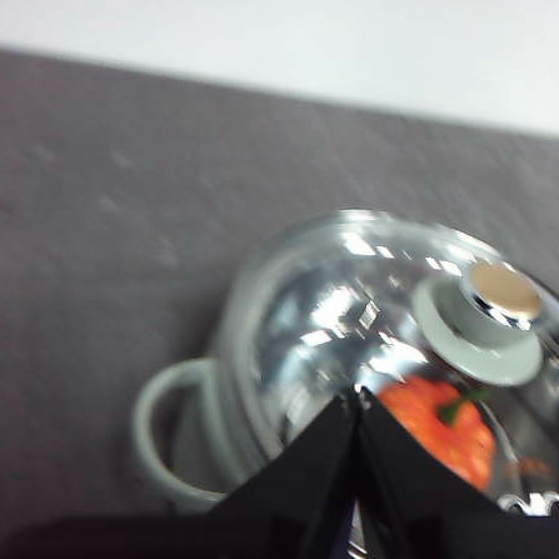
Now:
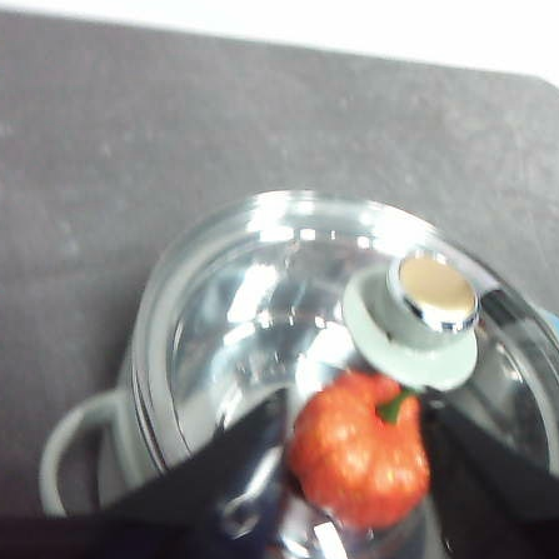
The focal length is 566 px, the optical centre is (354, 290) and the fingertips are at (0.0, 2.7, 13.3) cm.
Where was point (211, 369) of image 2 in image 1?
[285, 369]
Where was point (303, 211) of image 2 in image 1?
[379, 230]
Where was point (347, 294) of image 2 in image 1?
[418, 296]
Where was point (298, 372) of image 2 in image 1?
[362, 378]
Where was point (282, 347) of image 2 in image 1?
[348, 357]
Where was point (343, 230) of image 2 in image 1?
[415, 251]
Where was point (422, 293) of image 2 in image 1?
[491, 294]
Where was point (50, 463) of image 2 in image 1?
[146, 411]
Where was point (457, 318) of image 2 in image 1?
[522, 317]
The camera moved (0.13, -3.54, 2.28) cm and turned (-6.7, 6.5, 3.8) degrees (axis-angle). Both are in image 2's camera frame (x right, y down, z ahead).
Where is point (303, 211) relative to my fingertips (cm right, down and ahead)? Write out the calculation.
In image 1: (379, 230)
Lens distortion: small
Corrected for the turn = (379, 230) rotated by (6.7, -6.5, -3.8) degrees = (308, 162)
Disparity in y = 162 - 211 = -49 px
Pixels from centre = 162 - 290 = -128 px
Depth = (focal length * move down - pixels from centre * move ahead) / disparity = (566 * (-3.54) - (-128) * 2.28) / (-49) = (-2003.64 - (-291.84)) / (-49) = -1711.8 / (-49) = 34.9 cm
Right of the camera = (x - centre x) * depth / focal length = (303 - 354) * 34.9 / 566 = -3.1 cm
Down from the camera = (y - centre y) * depth / focal length = (211 - 290) * 34.9 / 566 = -4.9 cm
From the fingertips = (right, down, depth) - fingertips = (-3.1, -4.9, 34.9) - (0.0, 2.7, 13.3) = (-3.1, -7.6, 21.6) cm
Would the fingertips close on that exact spot? no
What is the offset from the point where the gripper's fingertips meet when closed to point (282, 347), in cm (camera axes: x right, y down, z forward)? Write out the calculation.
In image 1: (348, 357)
Lens distortion: small
Corrected for the turn = (348, 357) rotated by (6.7, -6.5, -3.8) degrees = (286, 293)
Disparity in y = 293 - 347 = -54 px
Pixels from centre = 293 - 290 = 3 px
Depth = (focal length * move down - pixels from centre * move ahead) / disparity = (566 * (-3.54) - 3 * 2.28) / (-54) = (-2003.64 - 6.84) / (-54) = -2010.48 / (-54) = 37.2 cm
Right of the camera = (x - centre x) * depth / focal length = (282 - 354) * 37.2 / 566 = -4.7 cm
Down from the camera = (y - centre y) * depth / focal length = (347 - 290) * 37.2 / 566 = 3.7 cm
From the fingertips = (right, down, depth) - fingertips = (-4.7, 3.7, 37.2) - (0.0, 2.7, 13.3) = (-4.7, 1.0, 23.9) cm
Would the fingertips close on that exact spot? no
